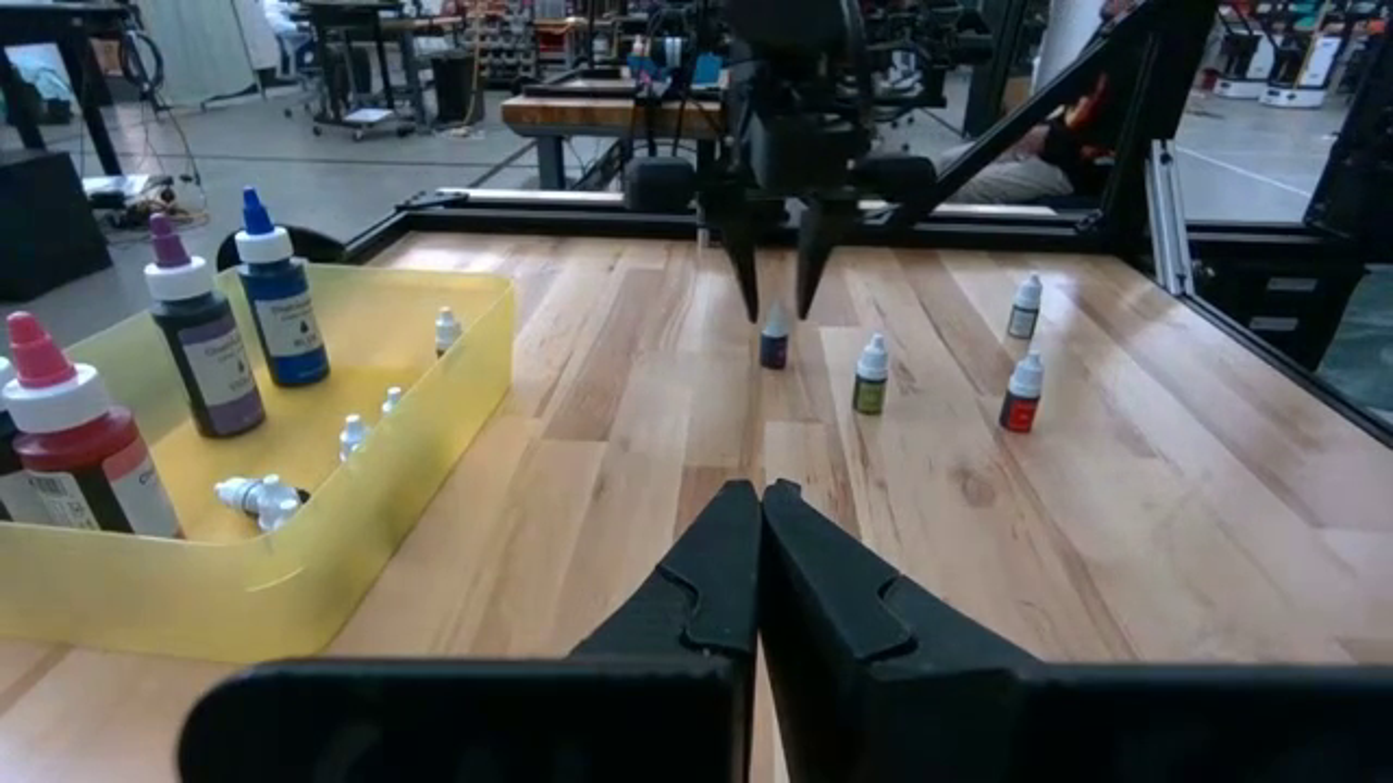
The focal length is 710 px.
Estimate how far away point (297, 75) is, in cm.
459.8
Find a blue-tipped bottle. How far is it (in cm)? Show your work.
Location: (273, 270)
Edges: (250, 187), (301, 383)
Apparent span = √((301 - 250)² + (383 - 187)²) = 203 px
Real span ≈ 12.1 cm
Depth = focal length · real span / apparent span = 710 · 12.1 / 203 = 42.3 cm
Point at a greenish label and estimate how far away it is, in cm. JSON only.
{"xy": [867, 394], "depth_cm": 42.8}
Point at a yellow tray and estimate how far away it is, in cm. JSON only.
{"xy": [240, 597], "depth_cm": 24.5}
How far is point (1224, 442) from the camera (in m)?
0.413
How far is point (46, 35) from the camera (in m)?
3.290
